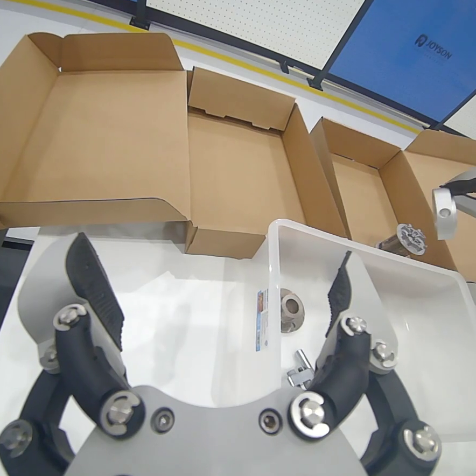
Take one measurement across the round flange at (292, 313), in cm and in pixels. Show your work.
Real size: about 5.0 cm
Edges: (292, 292), (292, 332)
Apparent size = 332 - 292 = 40 px
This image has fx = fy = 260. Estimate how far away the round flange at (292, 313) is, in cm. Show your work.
Distance from the camera = focal length * real size / apparent size = 260 * 5.0 / 40 = 32.5 cm
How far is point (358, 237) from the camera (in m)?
0.44
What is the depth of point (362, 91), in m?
2.15
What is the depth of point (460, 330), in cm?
32.3
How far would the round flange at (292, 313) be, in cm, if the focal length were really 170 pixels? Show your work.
Distance from the camera = focal length * real size / apparent size = 170 * 5.0 / 40 = 21.2 cm
